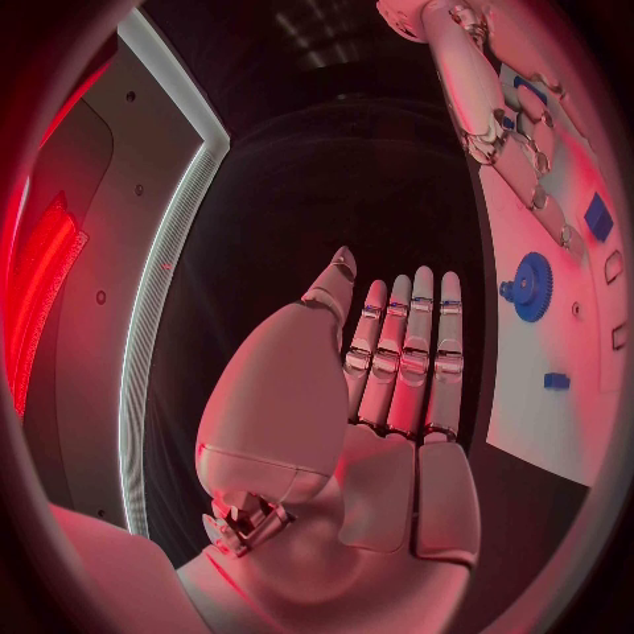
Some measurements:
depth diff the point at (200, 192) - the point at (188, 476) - 574 millimeters
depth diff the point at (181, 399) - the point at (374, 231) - 165 millimeters
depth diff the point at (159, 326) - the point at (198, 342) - 221 millimeters
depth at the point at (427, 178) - 541 millimeters
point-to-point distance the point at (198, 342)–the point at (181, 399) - 266 millimeters
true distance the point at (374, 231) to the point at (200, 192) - 1466 millimeters
